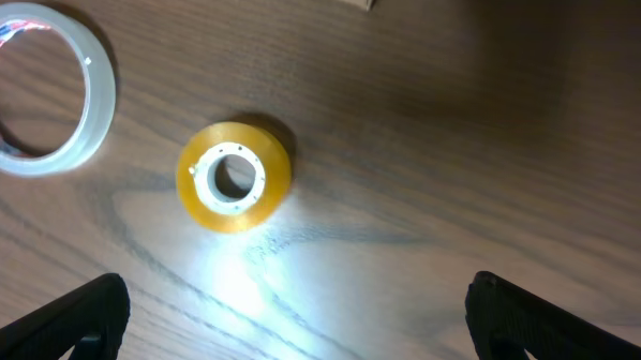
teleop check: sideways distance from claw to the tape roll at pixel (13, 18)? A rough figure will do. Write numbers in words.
six inches left

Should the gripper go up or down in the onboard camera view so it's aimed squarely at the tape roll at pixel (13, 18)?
up

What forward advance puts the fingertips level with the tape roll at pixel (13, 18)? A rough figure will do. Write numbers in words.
five inches

